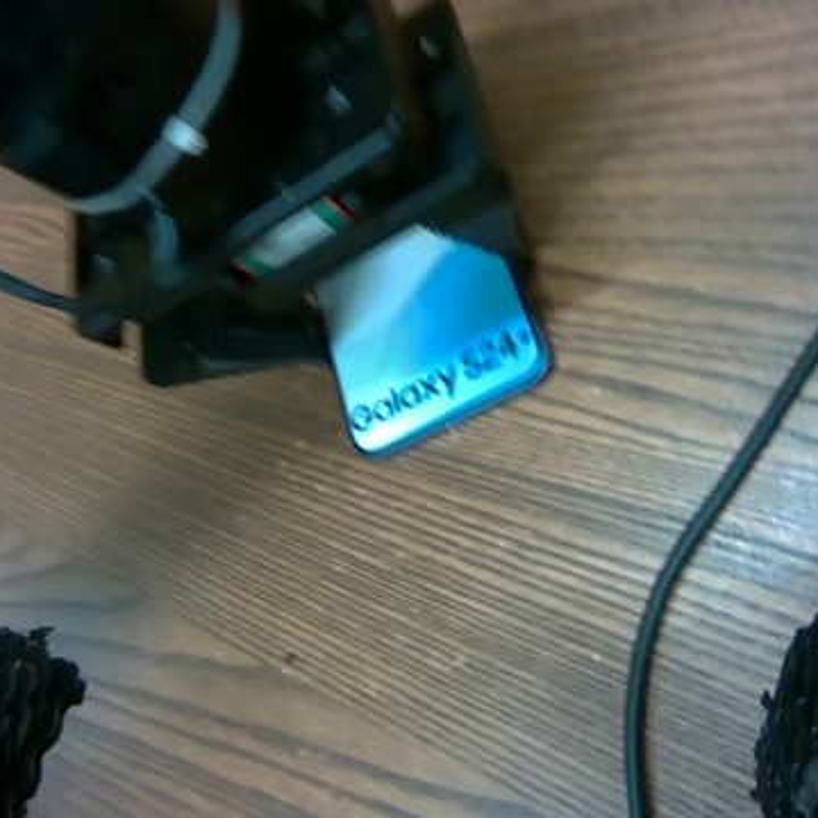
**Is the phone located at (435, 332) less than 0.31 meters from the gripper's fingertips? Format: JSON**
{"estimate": true}

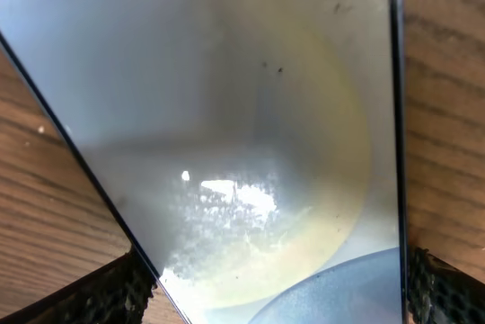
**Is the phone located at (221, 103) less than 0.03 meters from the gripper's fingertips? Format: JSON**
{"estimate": false}

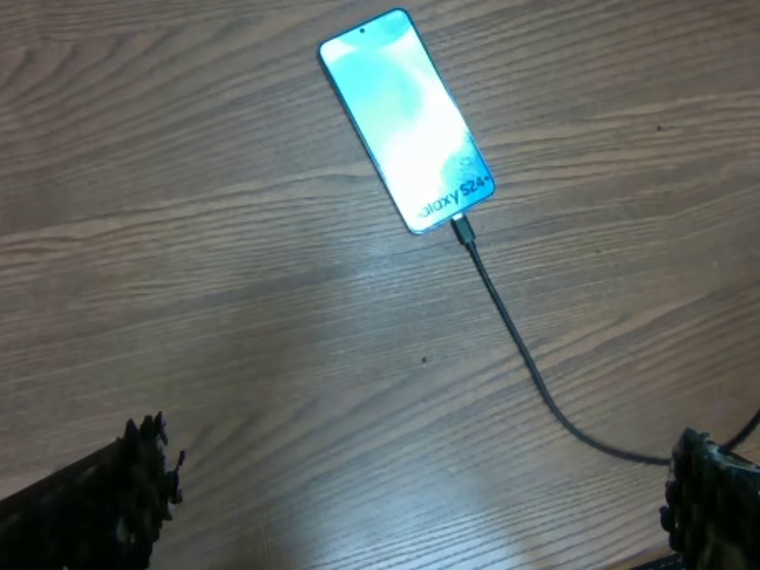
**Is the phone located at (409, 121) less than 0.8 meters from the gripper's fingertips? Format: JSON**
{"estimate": true}

